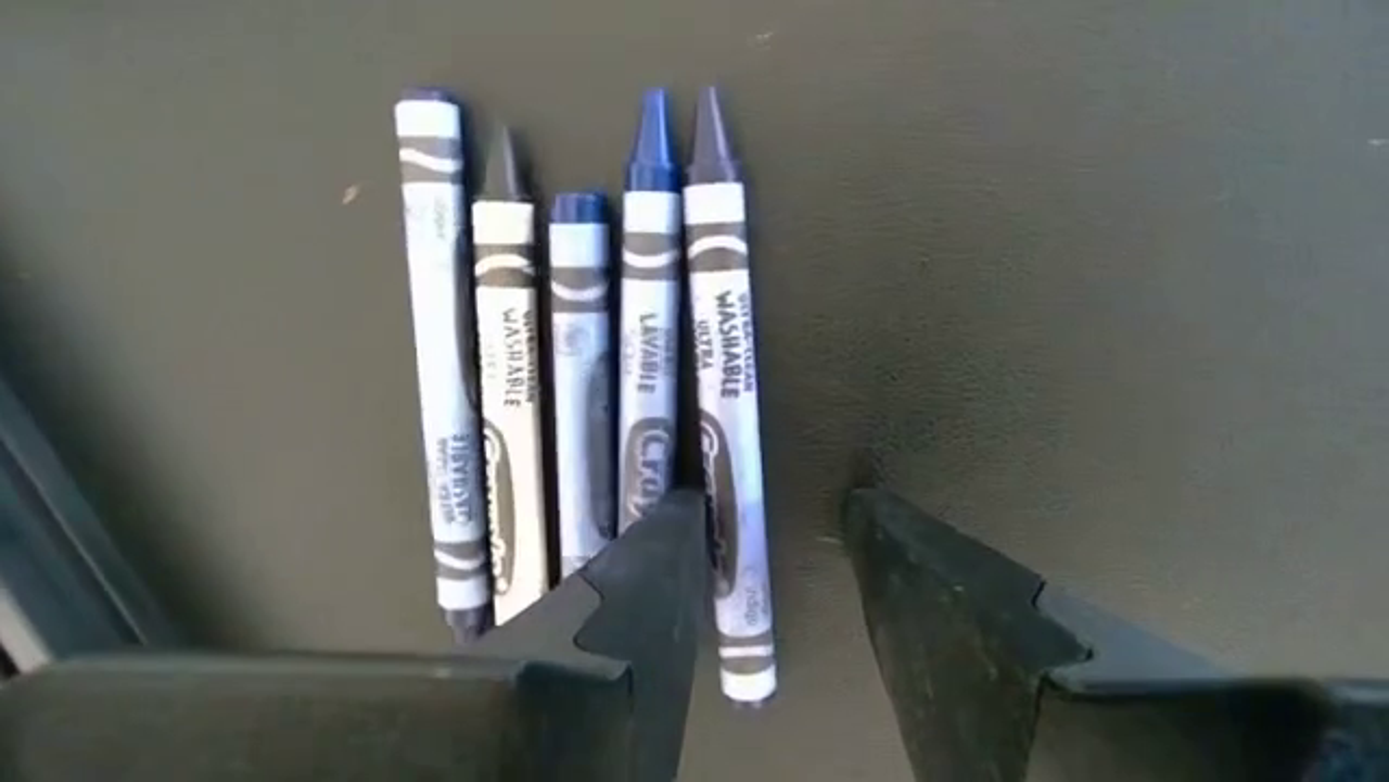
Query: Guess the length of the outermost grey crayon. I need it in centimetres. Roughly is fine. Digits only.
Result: 9
